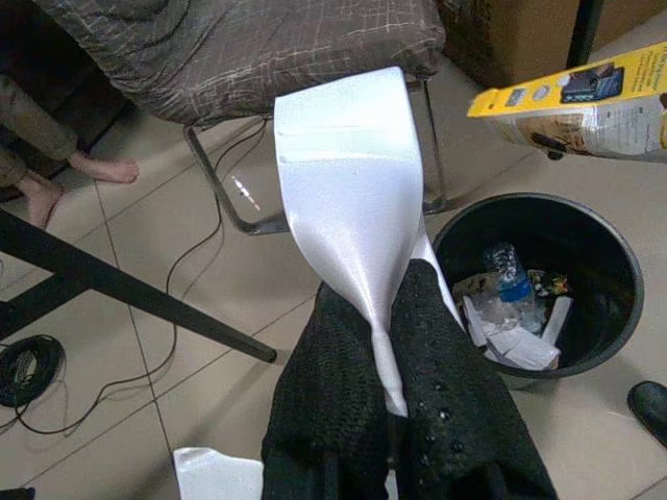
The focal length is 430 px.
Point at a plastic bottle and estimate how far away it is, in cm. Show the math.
Location: (501, 259)
Endpoints: (495, 244), (534, 332)
Size in the image = √((534 - 495)² + (332 - 244)²) = 96 px
True size ≈ 14.7 cm
Distance from the camera = focal length · true size / size in the image = 430 · 14.7 / 96 = 65.8 cm
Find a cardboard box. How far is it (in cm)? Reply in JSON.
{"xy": [505, 42], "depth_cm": 80.1}
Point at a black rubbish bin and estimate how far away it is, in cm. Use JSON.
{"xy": [587, 254], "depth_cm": 57.0}
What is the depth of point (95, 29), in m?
0.524
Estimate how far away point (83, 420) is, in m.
0.871
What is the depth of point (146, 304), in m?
0.483
